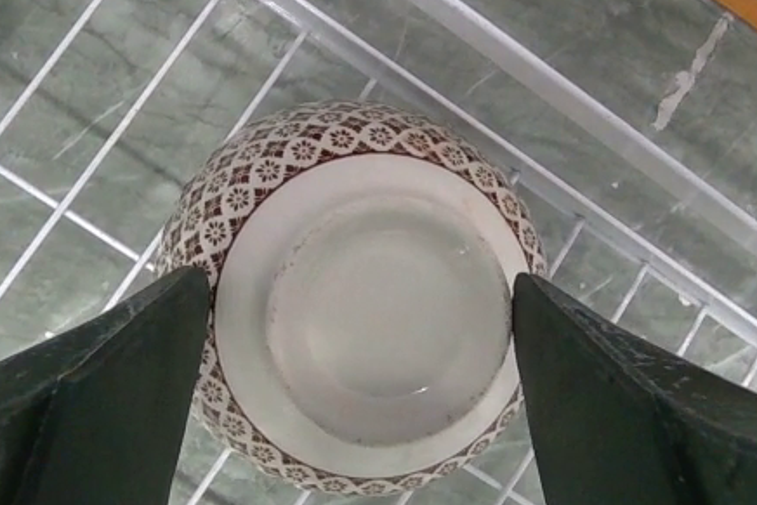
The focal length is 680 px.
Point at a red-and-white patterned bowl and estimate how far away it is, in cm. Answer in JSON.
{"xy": [360, 242], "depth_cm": 14.2}
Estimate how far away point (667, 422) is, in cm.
7.7
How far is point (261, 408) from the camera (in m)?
0.147
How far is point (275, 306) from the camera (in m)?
0.140
